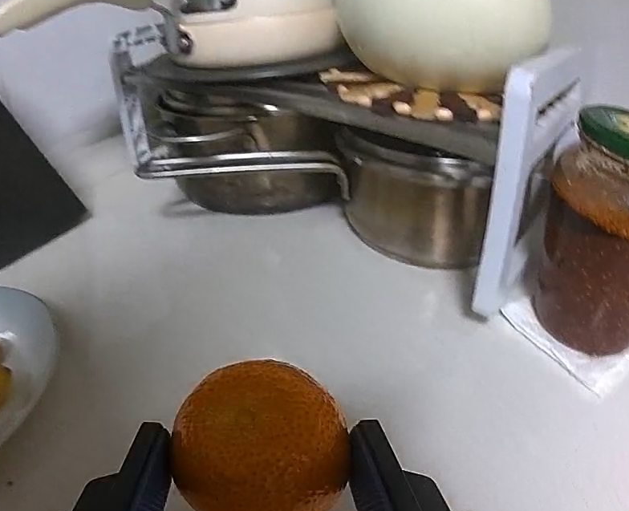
Give the depth of pixel (246, 383) relative to the camera.

110 millimetres

What is the distance between pixel (362, 146) and pixel (103, 452), measured point to point?

261 millimetres

How much is the distance from pixel (125, 302) to pixel (34, 243)?

143 millimetres

Depth difference? pixel (34, 243) vs. pixel (362, 146).

64 millimetres

Would pixel (20, 54) be more than 700 millimetres from the camera in this shot?

no

Which has the lower depth value, pixel (103, 452) or pixel (628, 83)?

pixel (103, 452)

What's the range from the camera to pixel (125, 302)?

350 millimetres

Tell me the distance between pixel (246, 383) and pixel (20, 54).

483 millimetres

